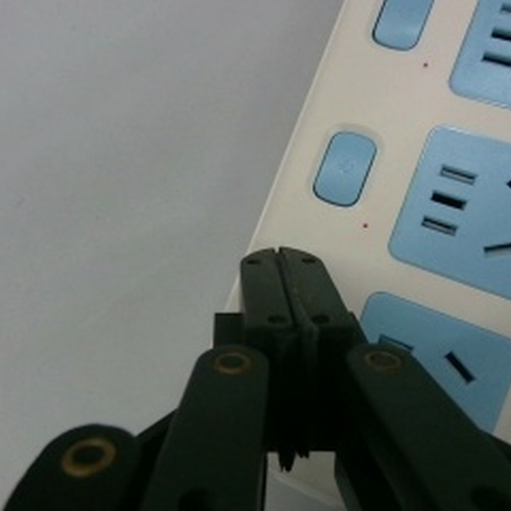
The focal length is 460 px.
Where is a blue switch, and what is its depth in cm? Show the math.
Pixel: (348, 158)
Endpoints: (331, 203), (357, 135)
Apparent size = sqrt((357 - 331)^2 + (203 - 135)^2) = 73 px
True size ≈ 1.8 cm
Distance = focal length * true size / apparent size = 460 * 1.8 / 73 = 11.3 cm
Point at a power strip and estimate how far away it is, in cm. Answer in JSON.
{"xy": [439, 186], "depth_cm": 10.7}
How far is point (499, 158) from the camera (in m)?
0.106
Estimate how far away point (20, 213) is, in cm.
16.4
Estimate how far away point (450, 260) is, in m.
0.105
